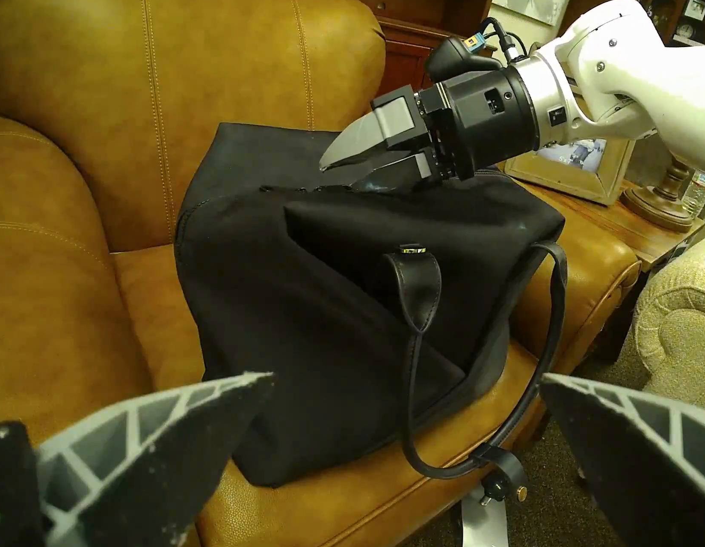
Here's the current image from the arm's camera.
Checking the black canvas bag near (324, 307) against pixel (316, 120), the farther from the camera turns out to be pixel (316, 120).
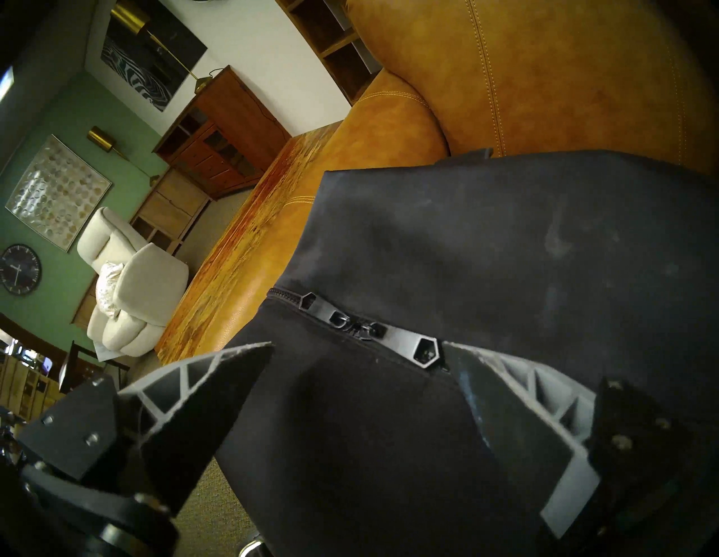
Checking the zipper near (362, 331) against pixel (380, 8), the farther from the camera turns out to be pixel (380, 8).
